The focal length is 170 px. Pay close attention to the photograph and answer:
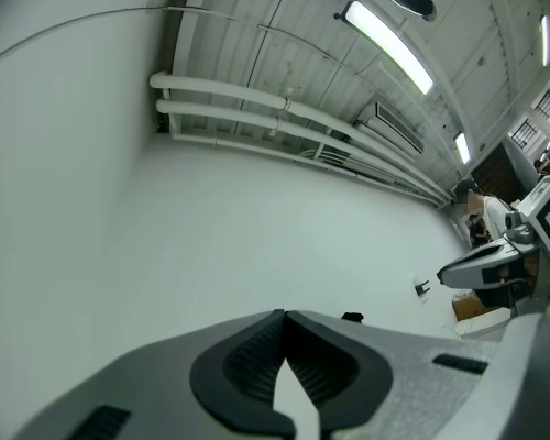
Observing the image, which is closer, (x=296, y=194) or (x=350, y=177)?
(x=296, y=194)

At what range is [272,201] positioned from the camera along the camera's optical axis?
1.223 metres

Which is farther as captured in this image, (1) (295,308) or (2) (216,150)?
(2) (216,150)

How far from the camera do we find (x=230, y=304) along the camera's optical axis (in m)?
0.692

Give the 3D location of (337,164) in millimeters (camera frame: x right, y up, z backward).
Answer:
(777, 712, -1980)

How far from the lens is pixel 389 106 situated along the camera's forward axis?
1.676 metres

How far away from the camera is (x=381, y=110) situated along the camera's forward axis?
1.513 m

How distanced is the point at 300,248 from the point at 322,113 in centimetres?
120.2

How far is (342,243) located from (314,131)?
1.064 m

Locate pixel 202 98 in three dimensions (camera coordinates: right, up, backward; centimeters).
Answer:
(-66.4, 111.6, -129.3)

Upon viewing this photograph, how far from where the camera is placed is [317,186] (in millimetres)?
1615

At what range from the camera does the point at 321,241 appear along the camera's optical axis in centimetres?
115.5

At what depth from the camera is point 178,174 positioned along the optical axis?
3.505ft

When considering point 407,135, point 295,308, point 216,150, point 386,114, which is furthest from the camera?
point 407,135

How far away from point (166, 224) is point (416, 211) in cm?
377.8

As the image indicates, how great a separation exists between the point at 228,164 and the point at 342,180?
136.1 centimetres

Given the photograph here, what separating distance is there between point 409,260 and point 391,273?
524 mm

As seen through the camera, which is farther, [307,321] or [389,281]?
[389,281]

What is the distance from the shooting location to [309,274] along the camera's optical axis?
3.089 feet

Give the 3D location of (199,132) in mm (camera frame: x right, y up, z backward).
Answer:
(-759, 883, -1517)

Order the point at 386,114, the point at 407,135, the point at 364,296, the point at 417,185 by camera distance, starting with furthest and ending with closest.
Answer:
the point at 417,185 → the point at 407,135 → the point at 386,114 → the point at 364,296

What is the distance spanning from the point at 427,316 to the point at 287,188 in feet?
5.835

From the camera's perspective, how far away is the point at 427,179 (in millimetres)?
2630
